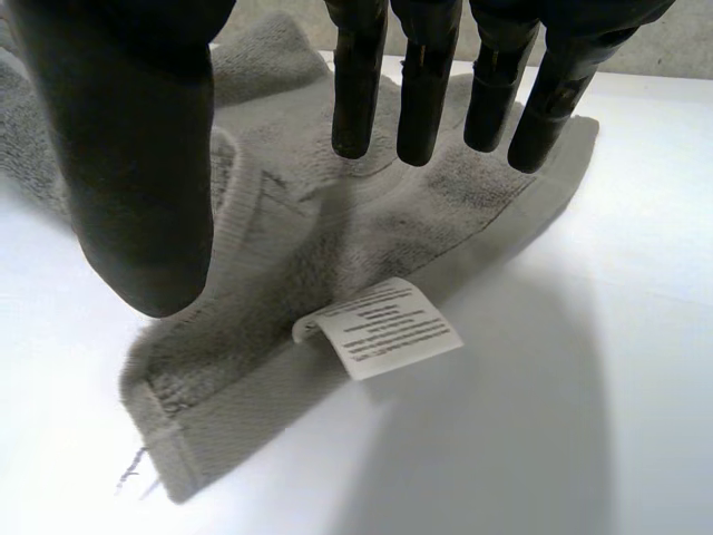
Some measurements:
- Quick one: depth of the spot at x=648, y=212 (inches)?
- around 15.0 inches
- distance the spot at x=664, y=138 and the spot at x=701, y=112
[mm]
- around 89 millimetres
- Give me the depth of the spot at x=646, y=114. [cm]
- around 49.3 centimetres
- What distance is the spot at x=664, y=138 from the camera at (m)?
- around 0.457 metres
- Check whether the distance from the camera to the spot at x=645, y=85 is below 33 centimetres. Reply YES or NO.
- NO
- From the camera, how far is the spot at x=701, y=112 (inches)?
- around 19.5 inches
